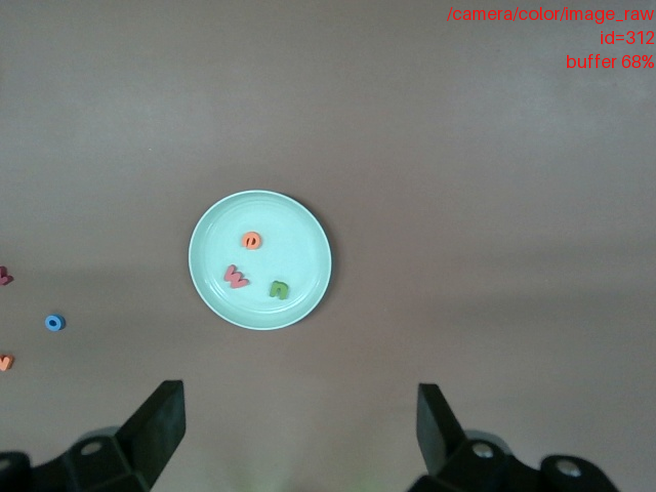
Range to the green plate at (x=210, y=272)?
568 mm

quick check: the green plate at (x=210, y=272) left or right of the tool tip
left

